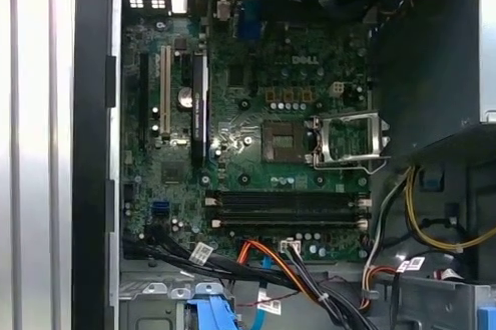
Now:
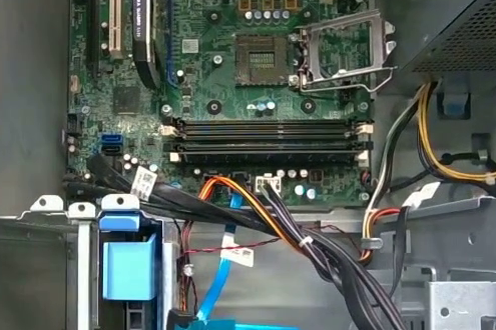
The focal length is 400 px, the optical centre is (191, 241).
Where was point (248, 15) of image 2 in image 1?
[272, 105]
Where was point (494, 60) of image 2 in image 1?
[462, 158]
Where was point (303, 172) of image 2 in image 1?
[316, 235]
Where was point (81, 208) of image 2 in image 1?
[180, 292]
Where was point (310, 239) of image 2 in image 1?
[326, 295]
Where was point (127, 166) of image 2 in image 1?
[175, 228]
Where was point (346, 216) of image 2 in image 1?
[347, 268]
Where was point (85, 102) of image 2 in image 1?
[137, 172]
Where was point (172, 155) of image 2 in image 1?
[214, 222]
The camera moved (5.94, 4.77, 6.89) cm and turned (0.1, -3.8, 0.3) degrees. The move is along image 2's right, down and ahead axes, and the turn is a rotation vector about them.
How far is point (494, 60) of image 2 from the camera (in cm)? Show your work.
Match in image 1: (462, 158)
Lens distortion: small
Corrected for the turn = (462, 158) rotated by (-0.1, 3.8, -0.3) degrees = (502, 153)
Disparity in y = 153 - 60 = 93 px
Pixels from centre = 153 - 241 = -88 px
Depth = (focal length · move down - pixels from centre · move ahead) / disparity = (400 · 4.77 - (-88) · 6.89) / 93 = (1908 - (-606.32)) / 93 = 2514.32 / 93 = 27.0 cm
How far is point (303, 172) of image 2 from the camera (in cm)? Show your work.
Match in image 1: (316, 235)
Lens distortion: small
Corrected for the turn = (316, 235) rotated by (-0.1, 3.8, -0.3) degrees = (346, 235)
Disparity in y = 235 - 172 = 63 px
Pixels from centre = 235 - 241 = -6 px
Depth = (focal length · move down - pixels from centre · move ahead) / disparity = (400 · 4.77 - (-6) · 6.89) / 63 = (1908 - (-41.34)) / 63 = 1949.34 / 63 = 30.9 cm
